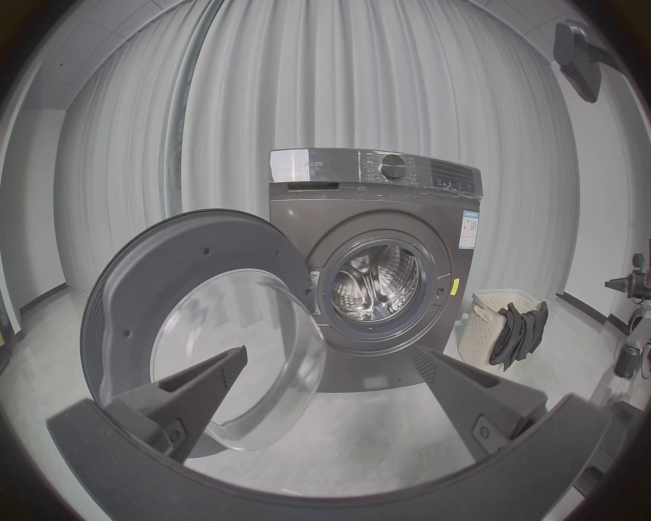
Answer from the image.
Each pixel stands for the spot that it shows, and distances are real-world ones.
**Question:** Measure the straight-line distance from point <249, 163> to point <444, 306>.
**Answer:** Approx. 101 cm

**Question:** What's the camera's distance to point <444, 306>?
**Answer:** Approx. 49 cm

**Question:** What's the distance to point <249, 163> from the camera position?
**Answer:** Approx. 75 cm

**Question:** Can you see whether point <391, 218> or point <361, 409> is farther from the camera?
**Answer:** Point <361, 409>

